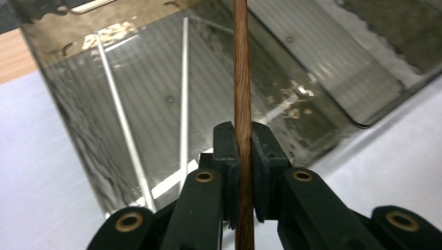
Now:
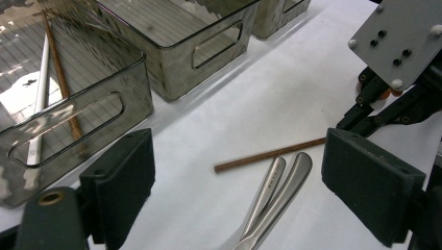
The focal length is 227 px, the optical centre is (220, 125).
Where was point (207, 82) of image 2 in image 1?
[355, 131]
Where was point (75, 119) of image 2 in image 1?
hidden
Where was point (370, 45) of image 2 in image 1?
moved
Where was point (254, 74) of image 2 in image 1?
[412, 128]
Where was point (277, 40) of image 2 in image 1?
out of view
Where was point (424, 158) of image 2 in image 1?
out of view
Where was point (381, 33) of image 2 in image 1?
moved
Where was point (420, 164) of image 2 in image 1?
out of view
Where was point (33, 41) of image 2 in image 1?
[168, 42]
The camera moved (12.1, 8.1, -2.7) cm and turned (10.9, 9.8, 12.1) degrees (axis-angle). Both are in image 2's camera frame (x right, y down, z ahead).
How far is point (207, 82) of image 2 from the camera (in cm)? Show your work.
In image 1: (355, 131)
Lens distortion: small
Corrected for the turn = (355, 131) rotated by (-10.9, -9.8, -12.1) degrees = (311, 150)
Parallax in x = 311 - 207 = 104 px
Pixels from centre = 311 - 220 = 91 px
Depth = (focal length × move right - pixels from centre × move ahead) / parallax = (227 × 12.1 - 91 × (-2.7)) / 104 = (2746.7 - (-245.7)) / 104 = 2992.4 / 104 = 28.8 cm
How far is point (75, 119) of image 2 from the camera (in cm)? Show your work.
In image 1: hidden, so can't triangulate
Estimated depth ≈ 22.7 cm
